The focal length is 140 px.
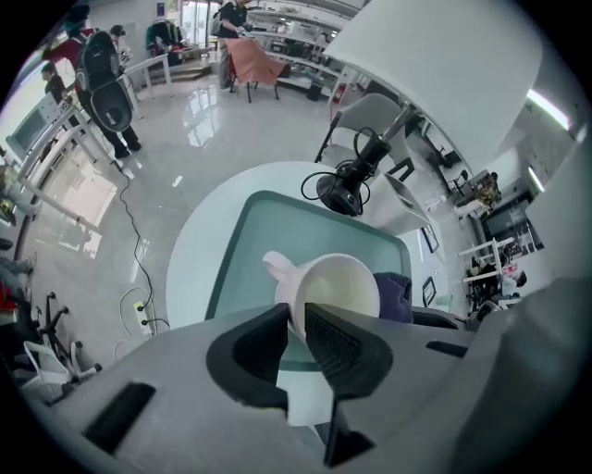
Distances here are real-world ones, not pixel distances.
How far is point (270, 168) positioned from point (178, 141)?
4.953ft

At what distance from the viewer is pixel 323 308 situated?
0.10 meters

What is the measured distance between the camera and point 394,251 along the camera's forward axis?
0.871 feet

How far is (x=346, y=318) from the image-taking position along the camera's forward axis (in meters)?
0.08

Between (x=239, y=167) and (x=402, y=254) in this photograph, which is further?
(x=239, y=167)

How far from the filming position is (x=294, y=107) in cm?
163.0

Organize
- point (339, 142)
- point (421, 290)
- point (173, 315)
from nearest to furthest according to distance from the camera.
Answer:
point (173, 315) → point (421, 290) → point (339, 142)

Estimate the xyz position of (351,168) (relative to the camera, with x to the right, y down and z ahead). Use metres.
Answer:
(0.090, -0.112, 0.208)

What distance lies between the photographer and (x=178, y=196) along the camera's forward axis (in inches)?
31.84

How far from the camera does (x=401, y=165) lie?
659mm

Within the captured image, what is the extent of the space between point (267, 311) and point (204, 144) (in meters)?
1.52

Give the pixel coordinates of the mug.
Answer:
(341, 292)

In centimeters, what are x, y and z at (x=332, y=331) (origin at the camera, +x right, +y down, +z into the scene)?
(2.2, 5.8, 7.4)

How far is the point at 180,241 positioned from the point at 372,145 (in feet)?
1.00

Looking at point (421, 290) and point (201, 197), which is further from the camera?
point (201, 197)

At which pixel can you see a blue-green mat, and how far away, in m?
(242,243), 0.192 m

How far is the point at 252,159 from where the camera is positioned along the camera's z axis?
107.7 cm

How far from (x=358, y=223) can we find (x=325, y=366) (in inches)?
8.92

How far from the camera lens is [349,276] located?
127 millimetres
